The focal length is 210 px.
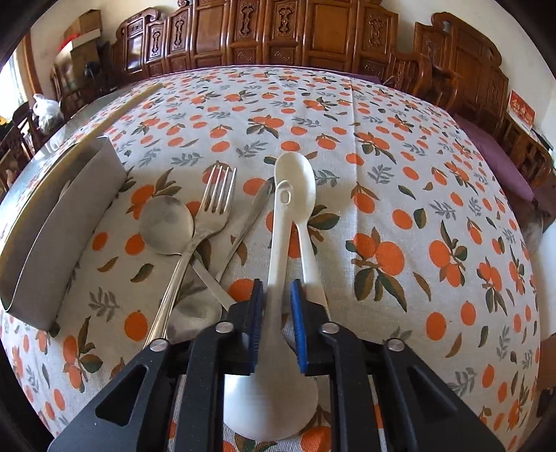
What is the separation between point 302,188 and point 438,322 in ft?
0.485

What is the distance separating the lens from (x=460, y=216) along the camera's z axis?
0.168 m

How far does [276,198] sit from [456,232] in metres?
0.179

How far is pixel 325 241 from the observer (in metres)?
0.151

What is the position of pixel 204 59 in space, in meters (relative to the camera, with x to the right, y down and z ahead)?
(-0.451, -1.088, 0.938)

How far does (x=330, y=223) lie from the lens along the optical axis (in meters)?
0.160

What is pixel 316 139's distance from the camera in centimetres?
22.5

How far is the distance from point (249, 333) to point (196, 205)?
126 mm

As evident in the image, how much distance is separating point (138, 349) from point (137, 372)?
7.6cm

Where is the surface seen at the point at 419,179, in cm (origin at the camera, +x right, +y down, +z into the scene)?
(15.8, -6.1, 19.4)

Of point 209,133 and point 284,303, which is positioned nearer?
point 284,303

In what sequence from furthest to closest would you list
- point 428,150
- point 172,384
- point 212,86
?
point 212,86, point 428,150, point 172,384

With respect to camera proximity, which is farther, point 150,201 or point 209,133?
point 209,133

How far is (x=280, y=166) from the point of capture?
16.7 centimetres

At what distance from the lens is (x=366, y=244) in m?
0.149

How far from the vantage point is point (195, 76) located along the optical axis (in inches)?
17.54

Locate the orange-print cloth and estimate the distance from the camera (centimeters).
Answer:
(416, 209), 17.0 centimeters

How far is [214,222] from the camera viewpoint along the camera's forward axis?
0.158 metres
